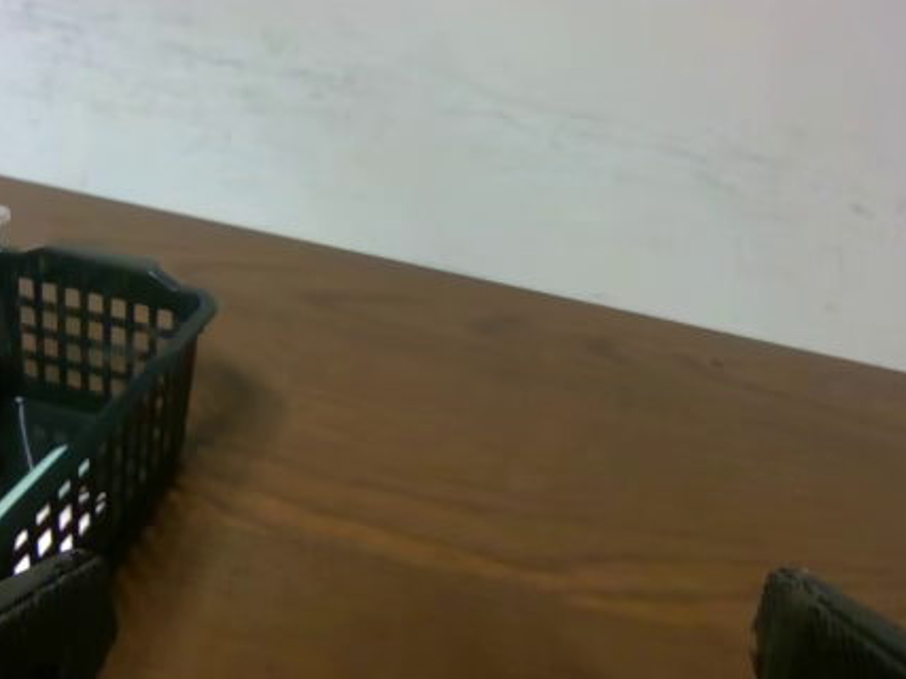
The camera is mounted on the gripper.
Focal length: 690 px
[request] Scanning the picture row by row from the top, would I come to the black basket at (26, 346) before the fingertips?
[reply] yes
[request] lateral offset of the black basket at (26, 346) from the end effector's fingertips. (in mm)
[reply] 208mm to the left
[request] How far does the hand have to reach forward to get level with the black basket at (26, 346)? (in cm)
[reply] 25cm
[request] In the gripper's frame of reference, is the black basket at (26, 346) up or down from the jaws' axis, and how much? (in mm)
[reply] 68mm down
